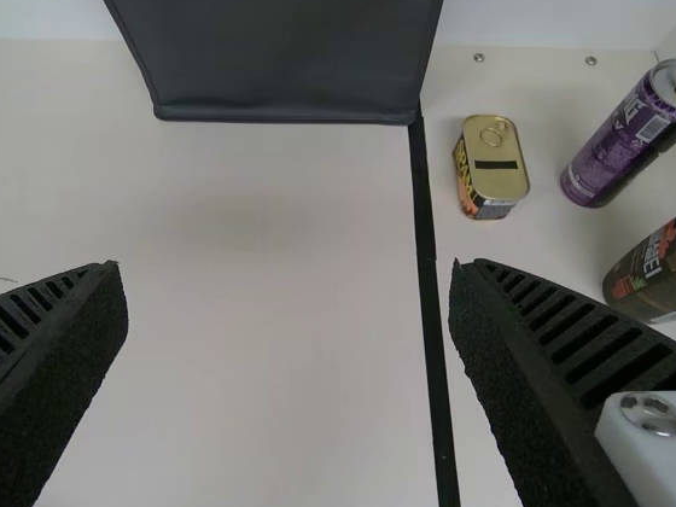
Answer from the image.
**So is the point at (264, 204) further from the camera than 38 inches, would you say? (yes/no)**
no

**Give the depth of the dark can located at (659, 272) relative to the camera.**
15.1 inches

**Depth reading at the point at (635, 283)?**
16.2 inches

